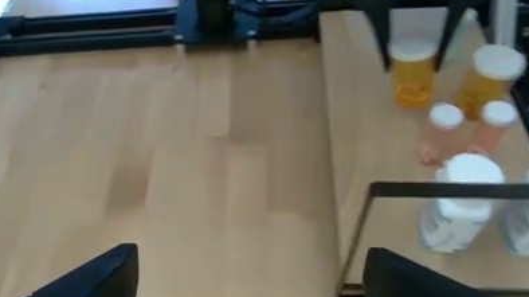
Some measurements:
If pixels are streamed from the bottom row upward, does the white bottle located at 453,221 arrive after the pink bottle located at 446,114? No.
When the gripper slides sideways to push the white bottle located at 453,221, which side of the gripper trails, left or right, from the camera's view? Left.
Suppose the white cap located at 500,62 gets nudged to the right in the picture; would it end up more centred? No.
